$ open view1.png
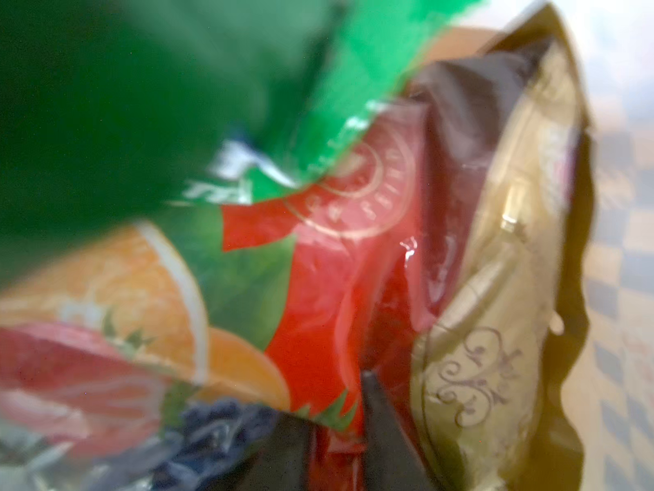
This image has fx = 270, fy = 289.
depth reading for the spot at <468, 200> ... 8.0 cm
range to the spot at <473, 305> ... 8.7 cm
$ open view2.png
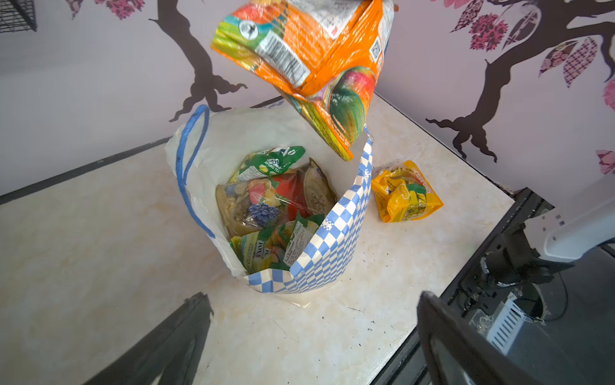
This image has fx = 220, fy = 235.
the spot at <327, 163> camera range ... 44.1 cm
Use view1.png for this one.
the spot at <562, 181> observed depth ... 8.8 cm
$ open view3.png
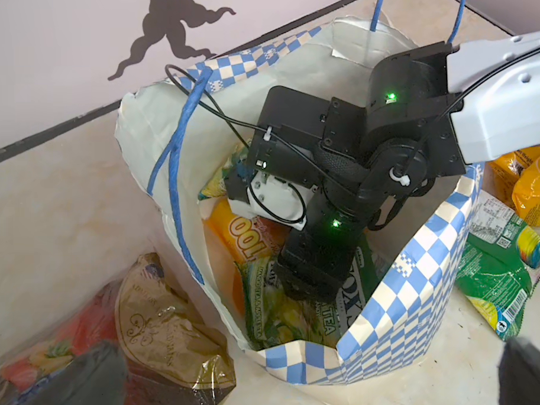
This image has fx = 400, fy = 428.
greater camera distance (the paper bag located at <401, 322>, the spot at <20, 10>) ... The spot at <20, 10>
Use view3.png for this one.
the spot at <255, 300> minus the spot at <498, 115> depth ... 22.0 cm
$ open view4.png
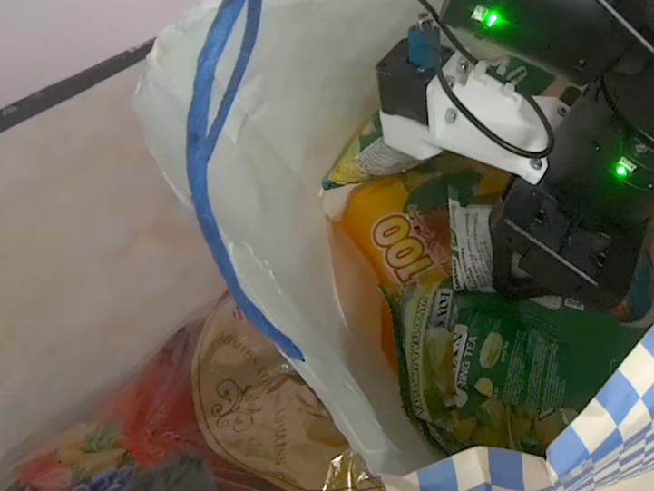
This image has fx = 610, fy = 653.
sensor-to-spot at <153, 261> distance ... 57.1 cm
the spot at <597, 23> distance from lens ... 17.9 cm
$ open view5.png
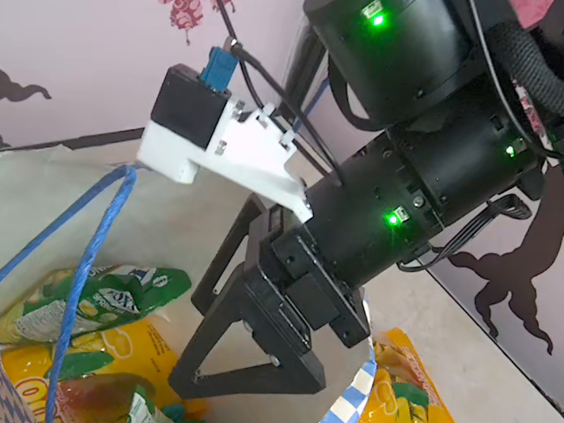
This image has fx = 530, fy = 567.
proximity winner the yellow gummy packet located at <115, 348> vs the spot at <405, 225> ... The spot at <405, 225>
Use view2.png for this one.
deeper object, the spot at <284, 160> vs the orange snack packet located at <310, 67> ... The spot at <284, 160>
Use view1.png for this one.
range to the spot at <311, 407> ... 7.4 cm
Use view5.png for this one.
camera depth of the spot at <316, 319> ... 25.4 cm
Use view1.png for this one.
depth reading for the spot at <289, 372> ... 7.4 cm
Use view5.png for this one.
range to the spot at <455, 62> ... 23.5 cm
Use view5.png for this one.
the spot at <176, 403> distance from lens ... 48.3 cm
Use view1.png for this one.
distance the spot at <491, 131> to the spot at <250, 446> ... 10.7 cm
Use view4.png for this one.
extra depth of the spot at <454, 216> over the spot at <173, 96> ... 6.9 cm
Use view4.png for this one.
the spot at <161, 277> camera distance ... 56.2 cm
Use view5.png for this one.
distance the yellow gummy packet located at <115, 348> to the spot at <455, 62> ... 38.4 cm
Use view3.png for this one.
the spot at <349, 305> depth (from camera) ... 43.2 cm
